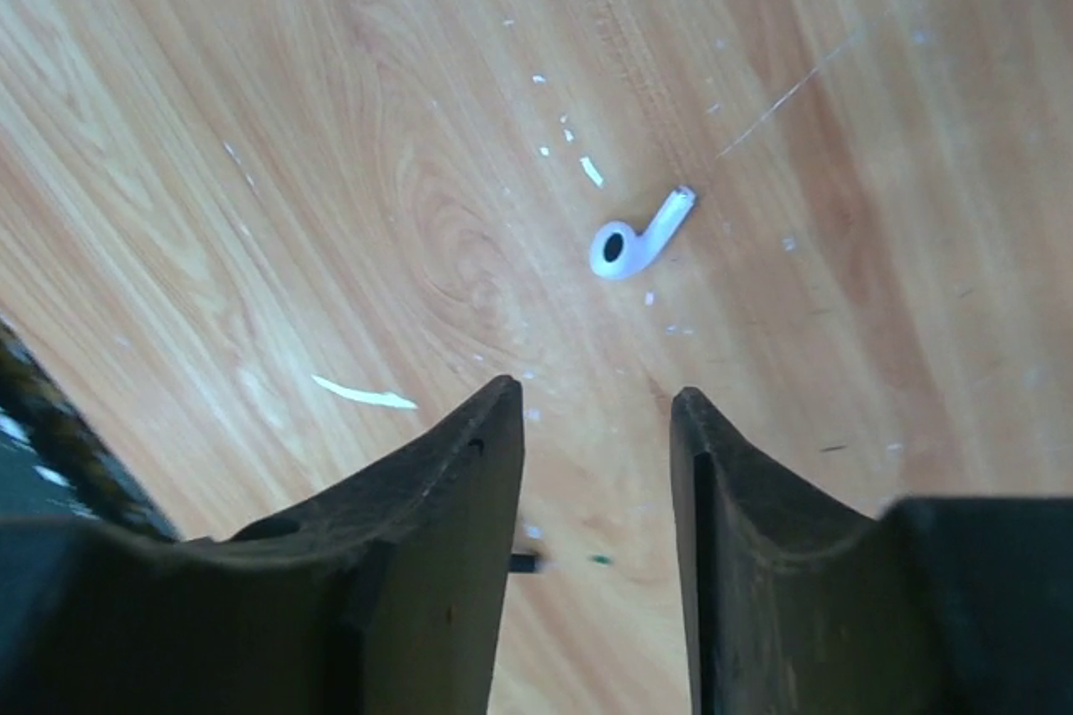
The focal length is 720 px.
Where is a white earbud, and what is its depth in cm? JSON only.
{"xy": [623, 248], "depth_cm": 19.4}
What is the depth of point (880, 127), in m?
0.172
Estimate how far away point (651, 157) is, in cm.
18.4
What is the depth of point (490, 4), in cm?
17.5
